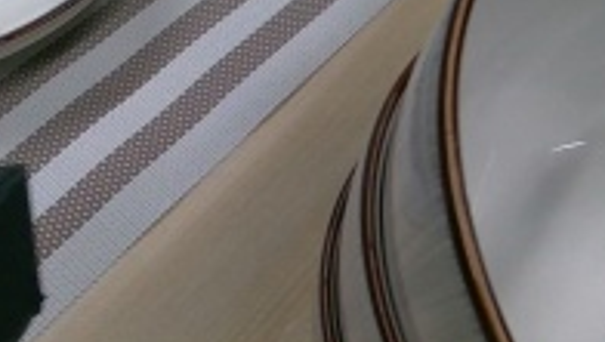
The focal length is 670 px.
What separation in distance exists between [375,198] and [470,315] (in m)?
0.032

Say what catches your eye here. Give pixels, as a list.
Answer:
- top bowl (603,26)

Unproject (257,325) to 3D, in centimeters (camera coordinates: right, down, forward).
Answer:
(-1.3, 4.3, 18.8)

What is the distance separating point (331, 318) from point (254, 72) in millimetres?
117

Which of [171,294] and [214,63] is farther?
[214,63]

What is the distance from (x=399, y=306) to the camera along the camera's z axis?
9.1cm

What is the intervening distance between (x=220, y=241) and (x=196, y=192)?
1.8cm

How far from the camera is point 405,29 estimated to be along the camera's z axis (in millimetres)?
247

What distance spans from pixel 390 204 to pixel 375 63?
0.150 meters

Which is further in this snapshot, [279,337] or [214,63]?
[214,63]

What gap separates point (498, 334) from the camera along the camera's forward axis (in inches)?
2.75

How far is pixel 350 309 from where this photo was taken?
0.115m

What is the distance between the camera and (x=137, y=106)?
0.703 ft

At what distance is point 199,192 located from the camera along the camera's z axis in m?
0.204

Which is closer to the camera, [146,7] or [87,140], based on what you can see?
[87,140]

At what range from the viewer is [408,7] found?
25.2 centimetres

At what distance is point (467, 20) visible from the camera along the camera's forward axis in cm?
8.3

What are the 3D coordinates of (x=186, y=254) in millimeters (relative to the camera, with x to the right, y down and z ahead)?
(-34, 24, 194)
